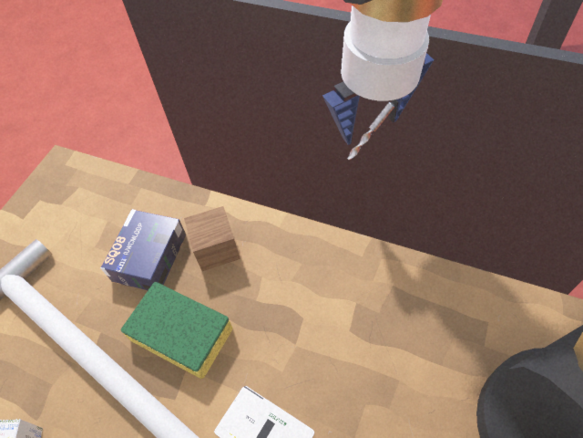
What depth would a depth sensor at the camera report for the sponge located at column 178, row 329? Roughly is fine. Write numbers in words. Answer: Twenty inches
Please compare the card located at column 259, row 420 and the box located at column 144, row 250 and say which is nearer to the camera. Answer: The card
Say whether the cube located at column 211, row 238 is located less than 10 inches from the camera that shot this. Write 1 for yes and 0 for no. Answer: 0
Relative to the camera, is the spot at column 559, row 9 farther off than the spot at column 500, row 391? Write 1 for yes and 0 for no. Answer: 1
how about the spot at column 177, row 296, is it farther than 10 inches from the camera
Write 1 for yes and 0 for no. Answer: 1
I need to know which of the spot at column 495, row 94 and the spot at column 67, row 370 is farther from the camera. Answer: The spot at column 495, row 94
how far away is the spot at column 114, row 273 from the camera in this shot
Roughly is fine. Write numbers in words. Answer: Twenty-two inches
